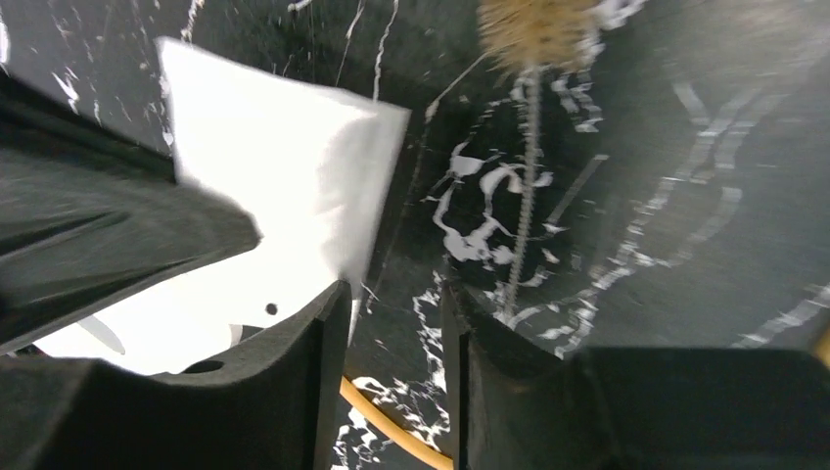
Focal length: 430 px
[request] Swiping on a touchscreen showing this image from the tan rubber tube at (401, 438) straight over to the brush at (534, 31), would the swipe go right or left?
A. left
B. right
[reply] B. right
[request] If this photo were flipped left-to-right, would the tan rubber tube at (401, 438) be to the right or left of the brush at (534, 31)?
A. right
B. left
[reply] A. right
